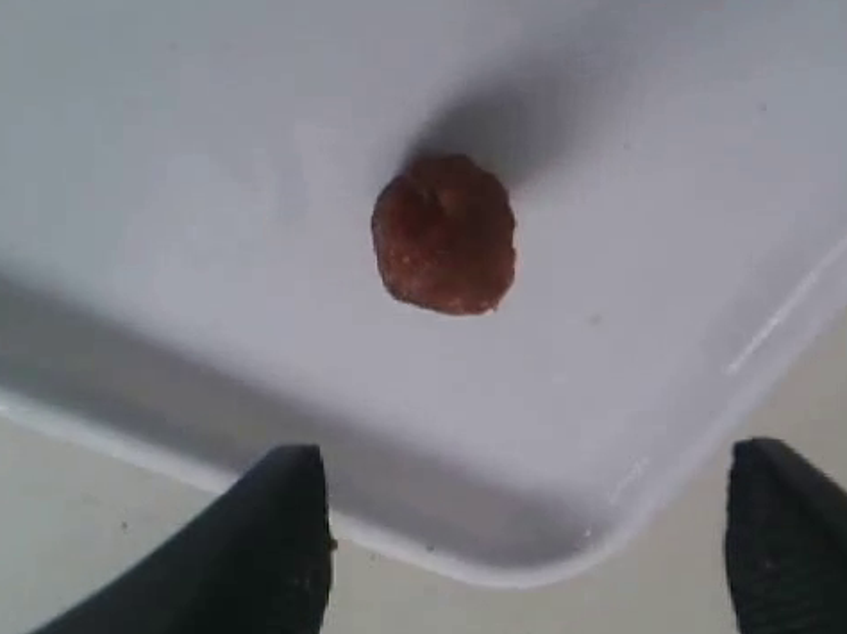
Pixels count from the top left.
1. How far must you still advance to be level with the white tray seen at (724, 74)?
around 62 millimeters
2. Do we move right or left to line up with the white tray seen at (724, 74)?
right
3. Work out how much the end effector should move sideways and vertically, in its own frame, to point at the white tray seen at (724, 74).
right: 36 millimeters / up: 49 millimeters
